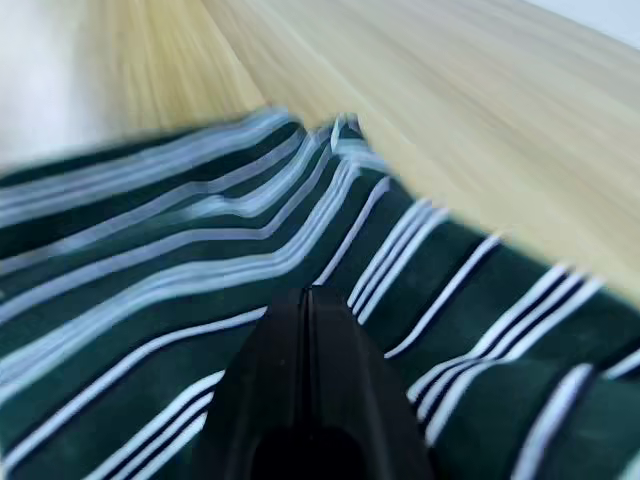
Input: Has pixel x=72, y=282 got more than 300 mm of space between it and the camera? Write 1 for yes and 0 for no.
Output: 0
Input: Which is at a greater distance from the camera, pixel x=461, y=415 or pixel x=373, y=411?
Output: pixel x=461, y=415
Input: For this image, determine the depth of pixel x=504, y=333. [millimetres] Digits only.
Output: 137
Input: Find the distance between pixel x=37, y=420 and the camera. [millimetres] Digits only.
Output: 109
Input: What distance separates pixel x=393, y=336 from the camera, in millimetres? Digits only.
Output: 132
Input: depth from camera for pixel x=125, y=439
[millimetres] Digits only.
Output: 113
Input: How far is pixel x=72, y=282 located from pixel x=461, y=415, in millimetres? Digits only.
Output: 177
